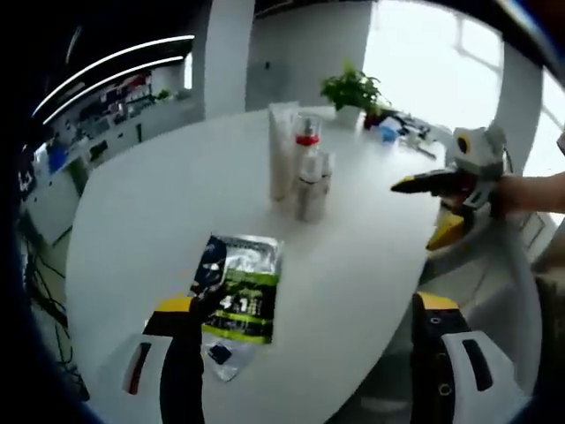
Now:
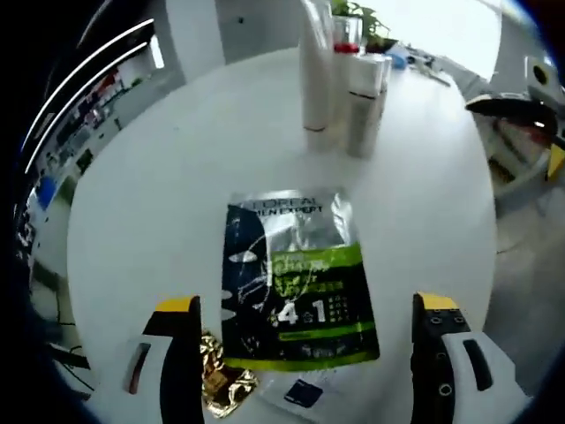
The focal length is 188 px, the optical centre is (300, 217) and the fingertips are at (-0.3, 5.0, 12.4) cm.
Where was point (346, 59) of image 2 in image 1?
[302, 150]
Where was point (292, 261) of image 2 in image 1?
[237, 275]
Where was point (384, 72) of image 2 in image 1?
[325, 162]
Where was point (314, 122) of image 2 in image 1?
[275, 193]
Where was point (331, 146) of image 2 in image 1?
[287, 210]
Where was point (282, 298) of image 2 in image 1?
[226, 292]
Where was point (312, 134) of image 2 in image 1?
[274, 200]
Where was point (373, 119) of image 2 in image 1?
[314, 197]
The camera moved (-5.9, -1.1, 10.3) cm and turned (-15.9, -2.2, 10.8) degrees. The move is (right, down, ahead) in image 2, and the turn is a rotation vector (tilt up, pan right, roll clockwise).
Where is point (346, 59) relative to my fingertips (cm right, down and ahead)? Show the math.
Match in image 1: (302, 150)
Lens distortion: too large to triangulate
Estimated depth ≈ 14.3 cm
Right of the camera ≈ 4.9 cm
Down from the camera ≈ -16.9 cm
From the fingertips = (right, down, depth) - fingertips = (4.9, -16.9, 14.3) - (-0.3, 5.0, 12.4) = (5.2, -21.9, 1.9) cm
Between the fingers? no
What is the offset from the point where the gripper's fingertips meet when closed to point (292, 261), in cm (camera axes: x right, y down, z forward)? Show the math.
Match in image 1: (237, 275)
Lens distortion: too large to triangulate
Estimated depth ≈ 14.7 cm
Right of the camera ≈ -0.7 cm
Down from the camera ≈ 3.6 cm
From the fingertips = (right, down, depth) - fingertips = (-0.7, 3.6, 14.7) - (-0.3, 5.0, 12.4) = (-0.4, -1.4, 2.3) cm
Between the fingers? no
